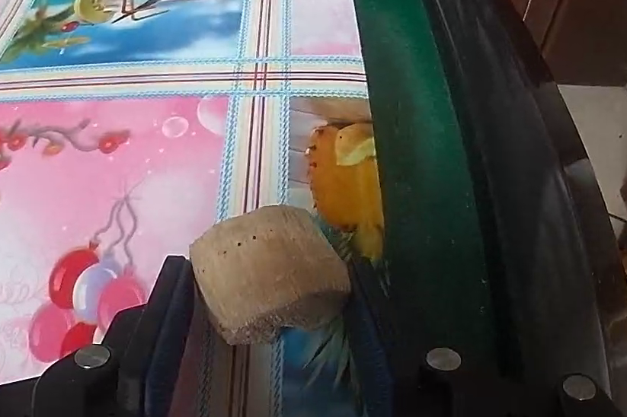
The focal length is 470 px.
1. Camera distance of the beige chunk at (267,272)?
It's roughly 103 millimetres from the lens.
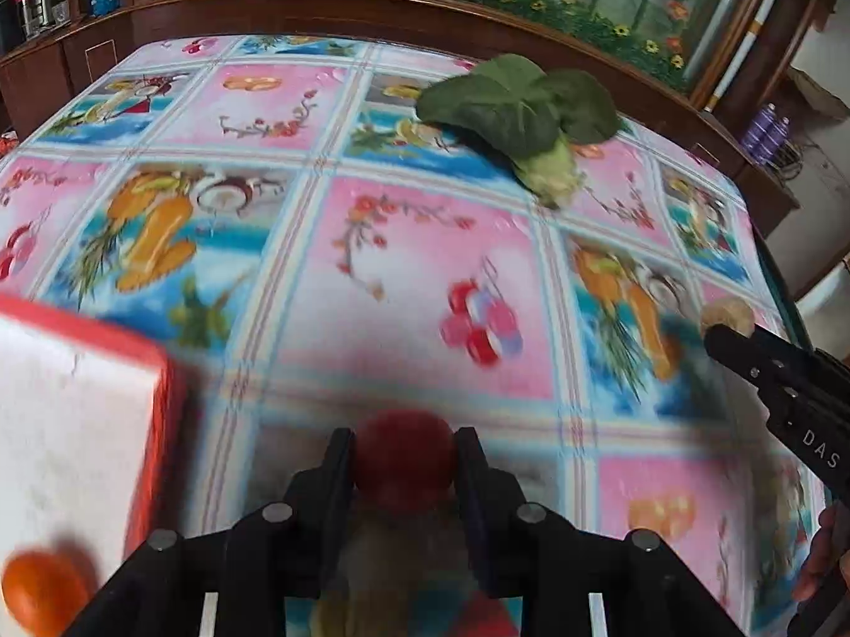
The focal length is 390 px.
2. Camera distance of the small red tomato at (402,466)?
It's roughly 99 millimetres from the lens.
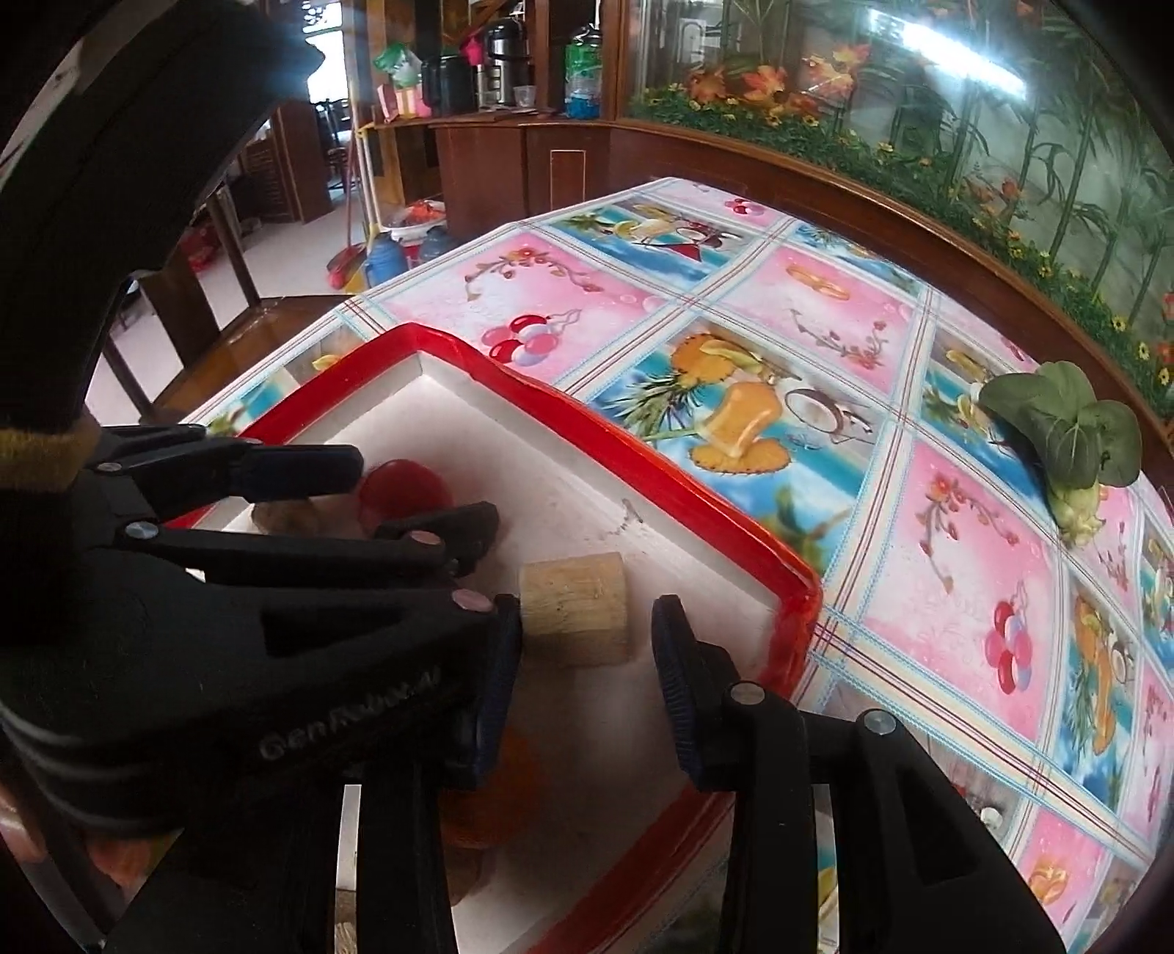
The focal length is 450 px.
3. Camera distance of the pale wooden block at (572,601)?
It's roughly 105 millimetres from the lens.
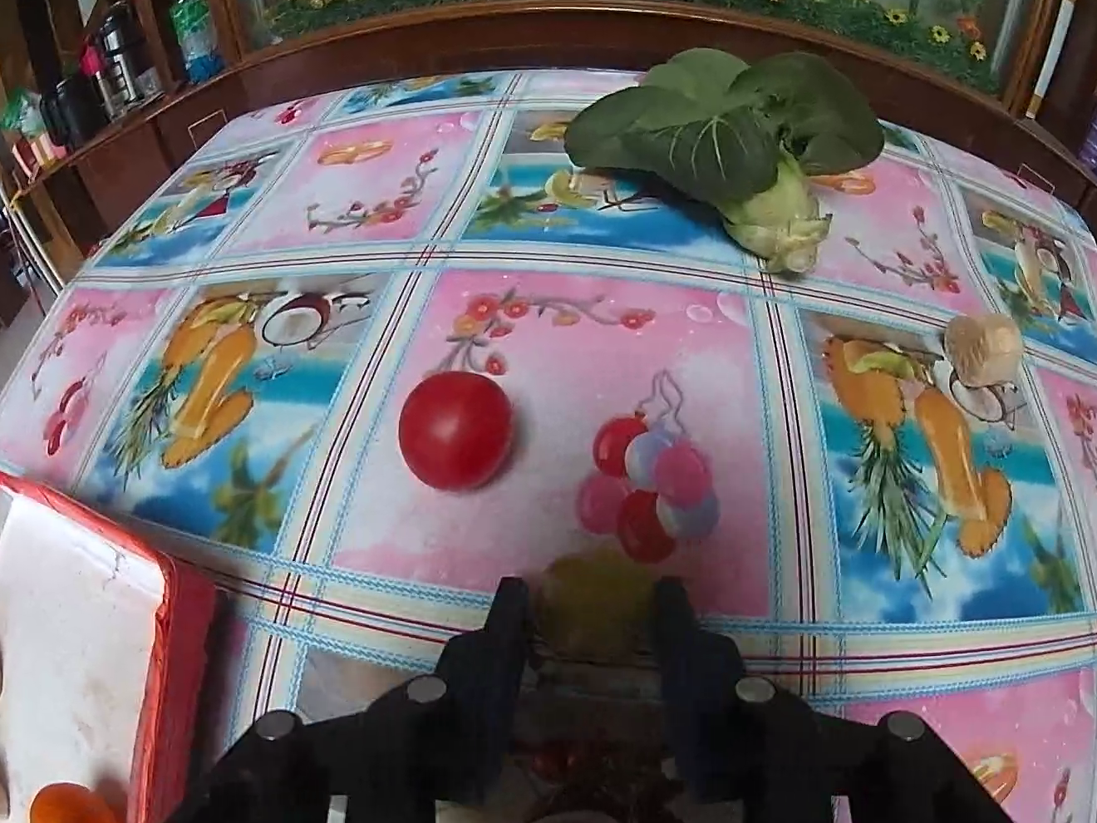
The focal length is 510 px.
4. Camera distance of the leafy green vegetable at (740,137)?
It's roughly 161 millimetres from the lens.
